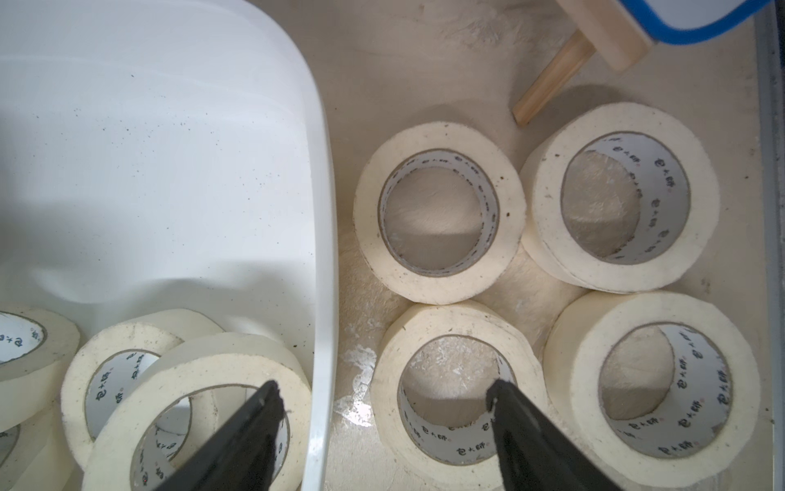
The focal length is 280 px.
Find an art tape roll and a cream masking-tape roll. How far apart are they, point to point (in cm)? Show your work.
Art tape roll: at (448, 145), depth: about 18.6 cm
Cream masking-tape roll: at (671, 447), depth: about 18.2 cm
Offset across the image: about 23.8 cm
Depth offset = 18.6 - 18.2 = 0.4 cm
Straight-line distance = sqrt(offset across the image^2 + depth offset^2) = sqrt(23.8^2 + 0.4^2) = 23.8 cm
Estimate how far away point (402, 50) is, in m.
0.225
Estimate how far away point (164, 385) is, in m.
0.154
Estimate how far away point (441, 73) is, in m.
0.223
